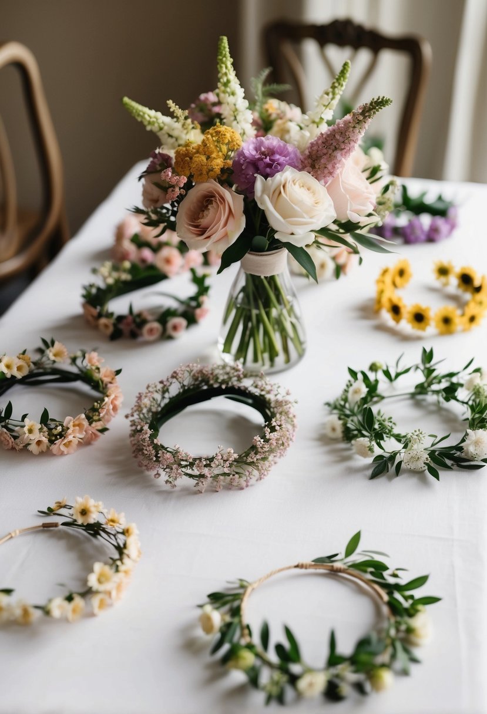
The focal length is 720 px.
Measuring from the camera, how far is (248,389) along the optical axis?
1051 mm

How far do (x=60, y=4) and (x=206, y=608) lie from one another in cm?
253

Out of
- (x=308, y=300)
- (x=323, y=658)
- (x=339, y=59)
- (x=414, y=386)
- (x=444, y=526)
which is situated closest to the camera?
(x=323, y=658)

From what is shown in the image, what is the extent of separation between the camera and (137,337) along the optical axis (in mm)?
1266

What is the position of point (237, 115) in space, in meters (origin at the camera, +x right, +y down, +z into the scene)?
(-0.01, -0.34, 1.01)

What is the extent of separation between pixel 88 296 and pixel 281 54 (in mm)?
1260

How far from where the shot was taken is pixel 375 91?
2523mm

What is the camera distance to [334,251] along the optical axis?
140 cm

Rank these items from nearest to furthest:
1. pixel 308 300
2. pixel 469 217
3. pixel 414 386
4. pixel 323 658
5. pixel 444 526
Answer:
1. pixel 323 658
2. pixel 444 526
3. pixel 414 386
4. pixel 308 300
5. pixel 469 217

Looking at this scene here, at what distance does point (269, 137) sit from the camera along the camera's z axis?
94 cm

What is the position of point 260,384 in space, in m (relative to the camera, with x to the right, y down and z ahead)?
(0.02, 0.04, 1.05)

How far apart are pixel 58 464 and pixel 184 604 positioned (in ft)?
1.01

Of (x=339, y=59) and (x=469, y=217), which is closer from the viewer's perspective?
(x=469, y=217)

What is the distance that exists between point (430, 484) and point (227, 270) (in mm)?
679

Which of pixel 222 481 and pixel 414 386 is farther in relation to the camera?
pixel 414 386

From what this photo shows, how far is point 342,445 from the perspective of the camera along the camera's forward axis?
1027 millimetres

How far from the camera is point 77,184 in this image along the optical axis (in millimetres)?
3025

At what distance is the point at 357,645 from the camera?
72 cm

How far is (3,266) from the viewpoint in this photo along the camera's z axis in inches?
82.2

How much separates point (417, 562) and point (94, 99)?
97.1 inches

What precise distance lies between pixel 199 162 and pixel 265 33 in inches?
56.1

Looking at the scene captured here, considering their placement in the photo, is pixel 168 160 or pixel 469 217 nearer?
pixel 168 160

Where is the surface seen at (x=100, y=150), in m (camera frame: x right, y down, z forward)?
(-0.58, -0.84, 2.91)
